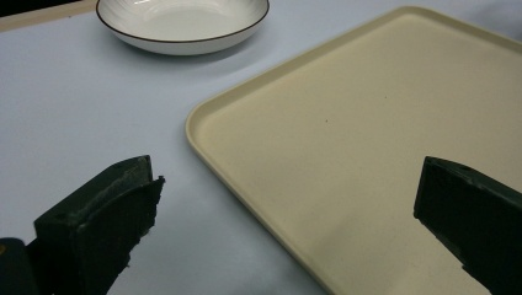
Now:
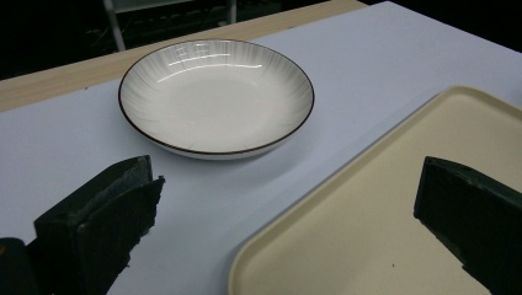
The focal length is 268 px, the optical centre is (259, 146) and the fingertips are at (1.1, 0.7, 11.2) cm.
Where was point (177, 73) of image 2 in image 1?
[150, 0]
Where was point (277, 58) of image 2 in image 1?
out of view
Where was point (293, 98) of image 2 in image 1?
[250, 6]
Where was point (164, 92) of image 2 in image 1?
[139, 16]
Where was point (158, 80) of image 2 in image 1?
[132, 3]
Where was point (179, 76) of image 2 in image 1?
[151, 3]
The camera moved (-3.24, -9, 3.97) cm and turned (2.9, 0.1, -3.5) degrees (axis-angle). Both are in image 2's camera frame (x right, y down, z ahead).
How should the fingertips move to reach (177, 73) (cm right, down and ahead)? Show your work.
Same point in image 1: (150, 0)
Lens distortion: small
Without the rotation = (150, 0) rotated by (-2.9, -0.1, 3.5) degrees = (161, 11)
Parallax in y = 11 - 73 = -62 px
Pixels from centre = 11 - 146 = -135 px
Depth = (focal length × move down - pixels from centre × move ahead) / parallax = (268 × (-9) - (-135) × 3.97) / (-62) = (-2412 - (-535.95)) / (-62) = -1876.05 / (-62) = 30.3 cm
Right of the camera ≈ -9.3 cm
Down from the camera ≈ -8.4 cm
From the fingertips = (right, down, depth) - fingertips = (-9.3, -8.4, 30.3) - (1.1, 0.7, 11.2) = (-10.4, -9.1, 19.1) cm
Would the fingertips close on that exact spot? no
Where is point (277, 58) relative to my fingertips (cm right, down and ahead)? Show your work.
Same point in image 1: out of view, so can't triangulate
Depth ≈ 30.6 cm
Right of the camera ≈ 2.1 cm
Down from the camera ≈ -10.2 cm
From the fingertips = (right, down, depth) - fingertips = (2.1, -10.2, 30.6) - (1.1, 0.7, 11.2) = (1.0, -10.9, 19.4) cm
Would the fingertips close on that exact spot? no
